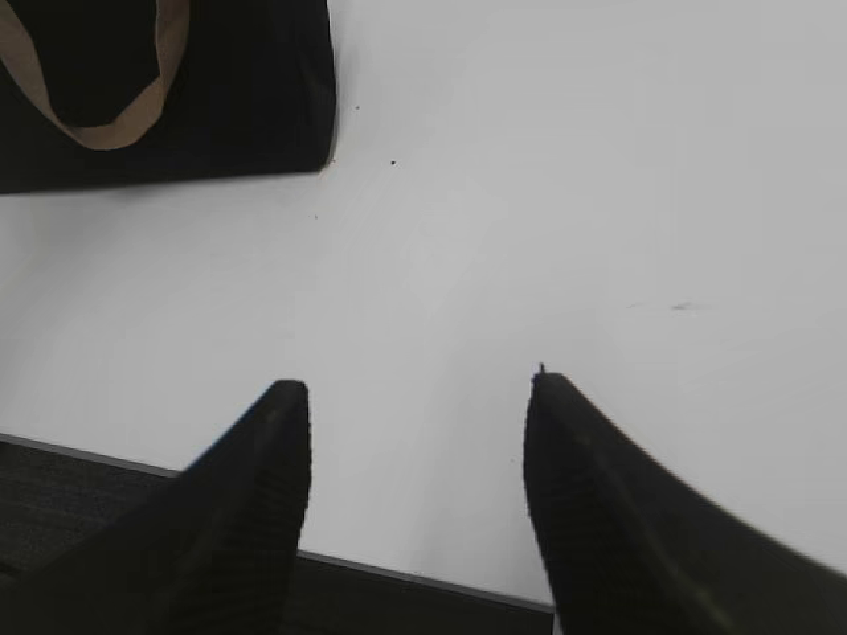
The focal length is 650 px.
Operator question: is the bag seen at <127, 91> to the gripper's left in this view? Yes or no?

Yes

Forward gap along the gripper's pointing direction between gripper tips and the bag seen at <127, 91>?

Looks like 33.9 centimeters.

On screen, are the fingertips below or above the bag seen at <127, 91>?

In the photo, the fingertips are below the bag seen at <127, 91>.

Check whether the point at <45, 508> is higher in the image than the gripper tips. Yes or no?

No.

